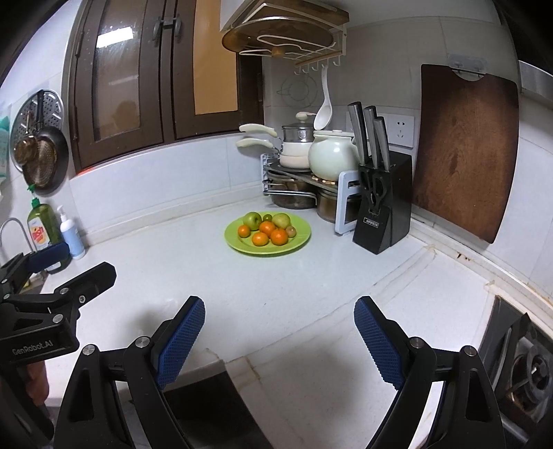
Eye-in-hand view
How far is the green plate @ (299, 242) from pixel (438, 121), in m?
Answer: 0.465 m
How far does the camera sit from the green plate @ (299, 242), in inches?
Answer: Depth: 19.4 in.
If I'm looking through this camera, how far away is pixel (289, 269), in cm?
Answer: Around 43.8 cm.
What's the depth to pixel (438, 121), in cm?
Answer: It's about 34.6 cm away.
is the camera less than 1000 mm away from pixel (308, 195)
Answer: Yes
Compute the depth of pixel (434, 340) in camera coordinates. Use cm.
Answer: Depth: 25.1 cm.
